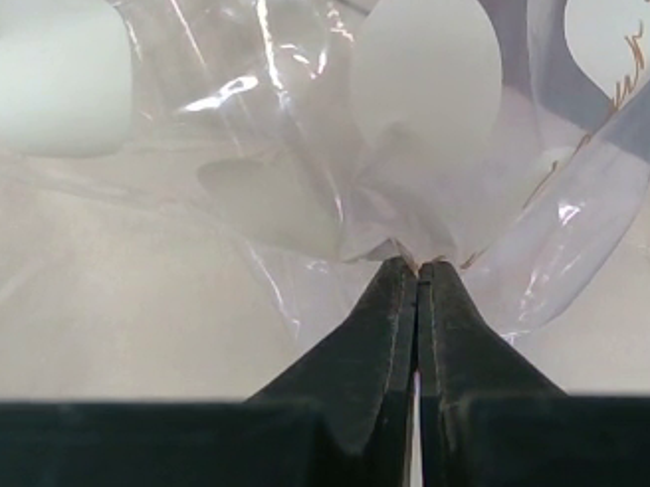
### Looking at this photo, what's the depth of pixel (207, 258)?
About 20.4 cm.

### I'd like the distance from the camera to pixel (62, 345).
About 20.4 cm.

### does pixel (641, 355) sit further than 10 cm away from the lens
Yes.

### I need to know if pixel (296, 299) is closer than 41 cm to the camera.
Yes.

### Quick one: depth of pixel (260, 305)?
About 20.8 cm.

